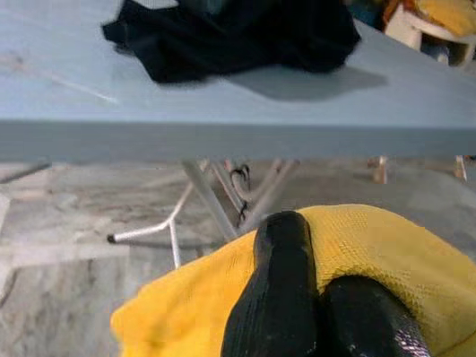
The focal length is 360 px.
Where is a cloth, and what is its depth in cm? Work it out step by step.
Location: (308, 33)
Edge pixels: (108, 39), (358, 39)
Apparent size = 358 - 108 = 250 px
Actual size: about 29.6 cm
Distance from the camera = focal length * actual size / apparent size = 360 * 29.6 / 250 = 42.6 cm
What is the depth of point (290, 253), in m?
0.073
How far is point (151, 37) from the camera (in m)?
0.344
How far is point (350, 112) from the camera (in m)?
0.391
